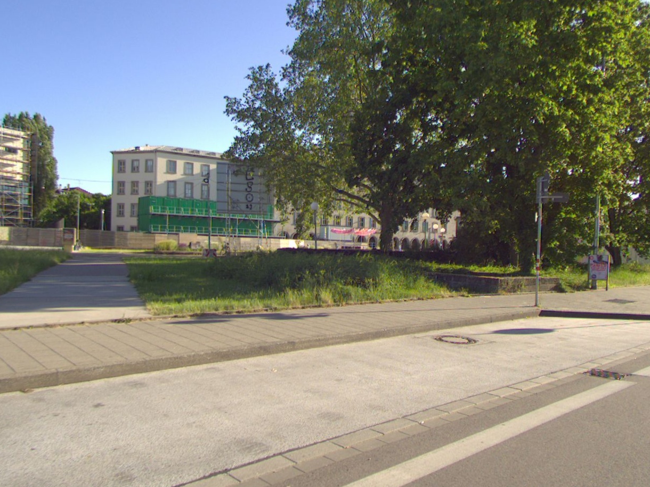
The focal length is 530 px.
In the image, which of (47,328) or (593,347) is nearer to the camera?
(47,328)

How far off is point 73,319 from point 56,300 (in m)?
2.65

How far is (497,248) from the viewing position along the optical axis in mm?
32394

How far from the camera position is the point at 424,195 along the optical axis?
71.6 feet

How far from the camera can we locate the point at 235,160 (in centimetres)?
3976

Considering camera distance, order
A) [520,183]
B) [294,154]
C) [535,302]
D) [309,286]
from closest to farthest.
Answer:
1. [309,286]
2. [535,302]
3. [520,183]
4. [294,154]

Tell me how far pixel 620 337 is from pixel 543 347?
2.31 meters

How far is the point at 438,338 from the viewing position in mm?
9122

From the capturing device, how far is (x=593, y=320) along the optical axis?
12203 mm

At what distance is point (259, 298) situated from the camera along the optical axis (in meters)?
11.3

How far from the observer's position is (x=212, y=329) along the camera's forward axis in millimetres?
8170

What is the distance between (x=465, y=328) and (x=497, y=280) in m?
6.35

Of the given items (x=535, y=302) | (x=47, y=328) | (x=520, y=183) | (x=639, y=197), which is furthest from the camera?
(x=639, y=197)

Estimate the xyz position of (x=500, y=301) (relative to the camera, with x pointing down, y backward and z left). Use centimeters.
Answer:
(145, -1391, -454)

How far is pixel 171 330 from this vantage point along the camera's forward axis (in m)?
7.87

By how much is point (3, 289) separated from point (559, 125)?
15.2 meters

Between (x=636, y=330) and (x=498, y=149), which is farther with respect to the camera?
(x=498, y=149)

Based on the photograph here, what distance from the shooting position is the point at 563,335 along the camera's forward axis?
9.94m

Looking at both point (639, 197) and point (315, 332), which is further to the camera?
point (639, 197)

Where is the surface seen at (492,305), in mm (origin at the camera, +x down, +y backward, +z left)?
(1453, -13044, -4062)

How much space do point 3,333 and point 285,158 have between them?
99.4 ft

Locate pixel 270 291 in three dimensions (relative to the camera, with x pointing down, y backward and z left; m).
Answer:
(1.11, -12.60, 1.30)

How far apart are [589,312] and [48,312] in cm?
1215
